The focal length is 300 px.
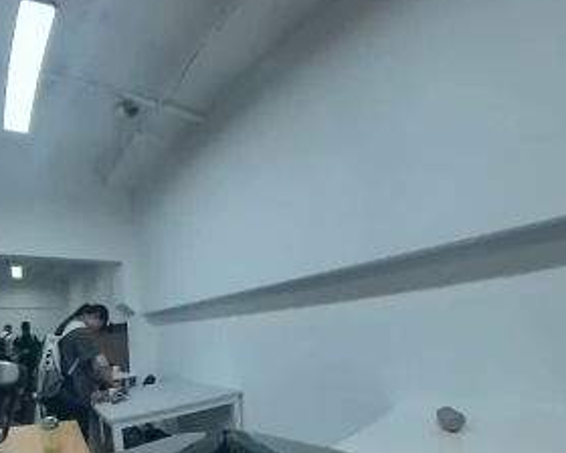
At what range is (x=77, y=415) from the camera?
1593 mm

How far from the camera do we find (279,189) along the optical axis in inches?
78.22

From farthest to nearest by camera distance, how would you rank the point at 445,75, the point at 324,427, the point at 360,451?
the point at 324,427 > the point at 445,75 > the point at 360,451

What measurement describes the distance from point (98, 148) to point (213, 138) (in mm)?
1579

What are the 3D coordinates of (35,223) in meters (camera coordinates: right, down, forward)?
(-2.762, -0.149, 2.787)

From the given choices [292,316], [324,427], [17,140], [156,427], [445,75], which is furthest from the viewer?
[156,427]

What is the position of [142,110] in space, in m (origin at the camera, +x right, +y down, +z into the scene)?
(-1.236, -1.109, 2.590)

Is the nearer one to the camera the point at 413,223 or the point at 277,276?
the point at 413,223

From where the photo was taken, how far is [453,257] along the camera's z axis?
4.564ft

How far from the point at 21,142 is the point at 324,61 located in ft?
10.36

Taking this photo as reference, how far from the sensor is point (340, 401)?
1.61 meters

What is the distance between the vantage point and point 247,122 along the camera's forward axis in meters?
2.32

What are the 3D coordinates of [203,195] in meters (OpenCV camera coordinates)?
(-0.684, -0.285, 2.612)

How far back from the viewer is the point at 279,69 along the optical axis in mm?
2154

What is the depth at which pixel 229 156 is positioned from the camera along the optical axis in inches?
95.19

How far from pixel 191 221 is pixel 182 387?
155.8 centimetres

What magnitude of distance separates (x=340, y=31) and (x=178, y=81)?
1206 mm

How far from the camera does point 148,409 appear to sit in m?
1.65

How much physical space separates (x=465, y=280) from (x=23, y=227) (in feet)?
12.97

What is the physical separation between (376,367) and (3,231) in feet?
12.30

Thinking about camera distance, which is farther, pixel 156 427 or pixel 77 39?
pixel 156 427

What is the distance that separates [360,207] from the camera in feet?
5.17
